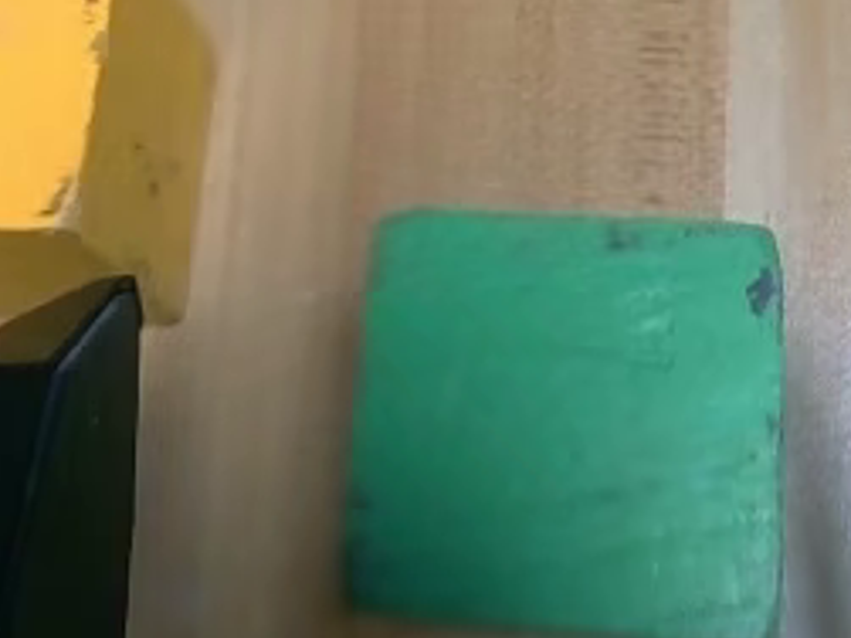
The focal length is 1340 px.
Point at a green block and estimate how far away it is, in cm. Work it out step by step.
Location: (564, 429)
Edges: (351, 417), (781, 441)
Size in pixels = sqrt((781 - 351)^2 + (441 - 417)^2) = 431 px
Physical size: about 4.2 cm
Depth = focal length * physical size / size in pixels = 1340 * 4.2 / 431 = 13.1 cm
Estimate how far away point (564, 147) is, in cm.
18.0
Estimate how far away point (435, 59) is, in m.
0.187
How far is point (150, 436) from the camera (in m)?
0.174
